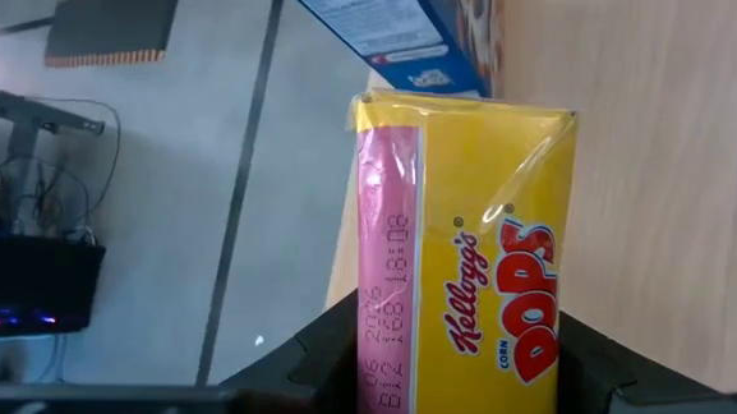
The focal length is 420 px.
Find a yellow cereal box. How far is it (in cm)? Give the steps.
Location: (460, 274)
Edge pixels: (359, 275), (558, 275)
Apparent size = 558 - 359 = 199 px
Real size: about 3.4 cm
Depth = focal length * real size / apparent size = 420 * 3.4 / 199 = 7.2 cm
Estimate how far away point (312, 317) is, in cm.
152.5
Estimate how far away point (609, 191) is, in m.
0.19
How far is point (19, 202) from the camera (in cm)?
241.1
